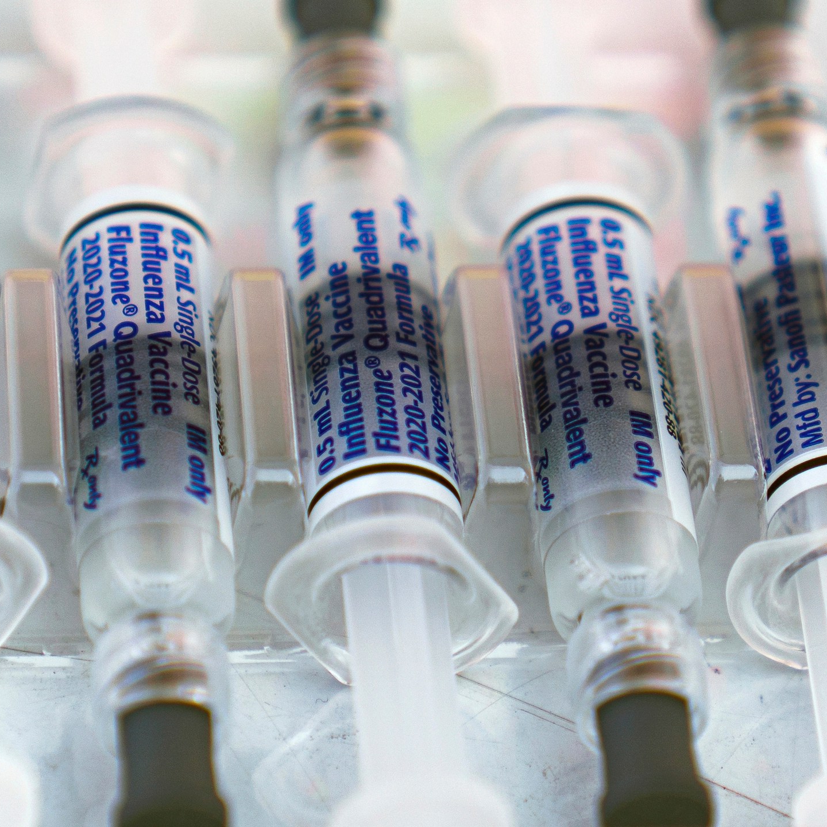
(1) camera to the gray needle cap near (650,764) distance pls
A rough figure will do.
Solution: about 20 cm
(2) Straight-line distance, the syringe barrel near (139,354) to the syringe plunger rod near (402,670)? A rough figure will do.
Solution: about 4 cm
(3) Where along the depth axis is the syringe near (605,430), counting from the camera? A rough figure will do.
Solution: about 22 cm
